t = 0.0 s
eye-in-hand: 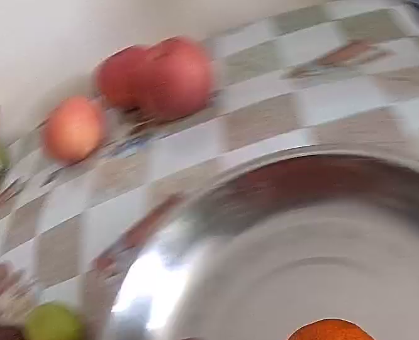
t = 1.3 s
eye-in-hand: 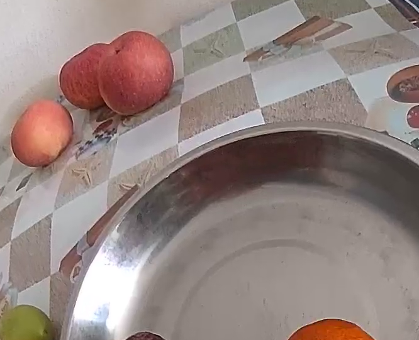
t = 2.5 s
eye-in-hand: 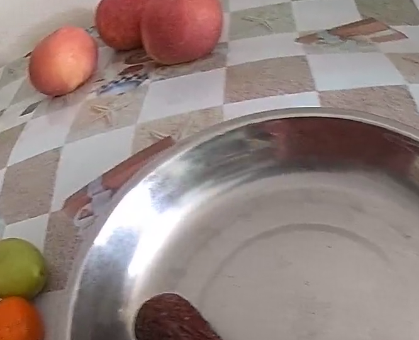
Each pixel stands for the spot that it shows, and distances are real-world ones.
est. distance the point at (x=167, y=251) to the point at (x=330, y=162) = 10.5 cm
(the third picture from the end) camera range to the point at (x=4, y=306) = 31.9 cm
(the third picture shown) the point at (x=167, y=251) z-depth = 21.3 cm
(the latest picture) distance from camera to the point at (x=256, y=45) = 34.6 cm
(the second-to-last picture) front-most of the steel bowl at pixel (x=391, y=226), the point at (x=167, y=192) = The steel bowl at pixel (x=391, y=226)
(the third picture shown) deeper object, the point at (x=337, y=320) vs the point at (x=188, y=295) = The point at (x=188, y=295)
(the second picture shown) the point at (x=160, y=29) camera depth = 48.8 cm
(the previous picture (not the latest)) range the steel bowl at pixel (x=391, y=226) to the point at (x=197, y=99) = 20.6 cm
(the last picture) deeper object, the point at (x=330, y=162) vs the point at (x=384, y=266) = The point at (x=330, y=162)
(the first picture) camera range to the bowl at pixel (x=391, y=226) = 20.2 cm
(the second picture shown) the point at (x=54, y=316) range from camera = 26.4 cm
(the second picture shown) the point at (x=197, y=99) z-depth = 33.4 cm
